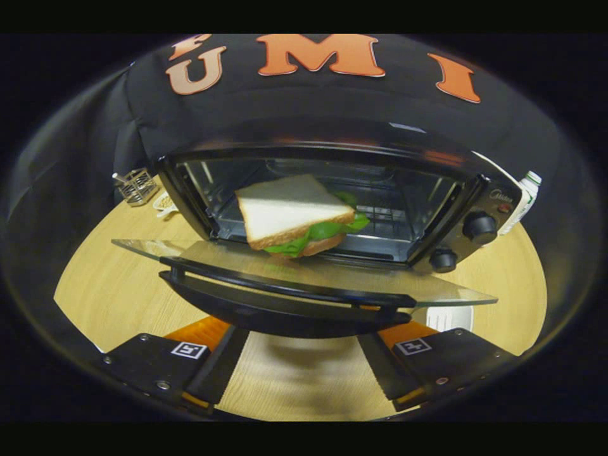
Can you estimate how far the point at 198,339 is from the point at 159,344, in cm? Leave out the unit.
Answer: 2.5
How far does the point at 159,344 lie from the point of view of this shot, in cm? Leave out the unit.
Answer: 6.3
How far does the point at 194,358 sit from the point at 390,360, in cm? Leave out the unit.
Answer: 8.6
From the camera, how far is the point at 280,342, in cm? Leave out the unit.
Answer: 19.8
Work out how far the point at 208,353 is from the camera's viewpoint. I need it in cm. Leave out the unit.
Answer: 7.2
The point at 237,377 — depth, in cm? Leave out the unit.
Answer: 16.3
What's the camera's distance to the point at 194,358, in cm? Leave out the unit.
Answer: 6.1
